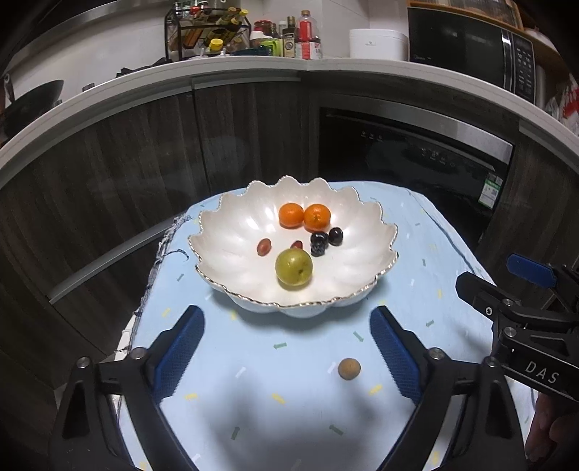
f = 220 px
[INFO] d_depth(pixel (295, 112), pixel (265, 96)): 4 in
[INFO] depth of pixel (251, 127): 22 in
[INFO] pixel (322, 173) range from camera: 30 in
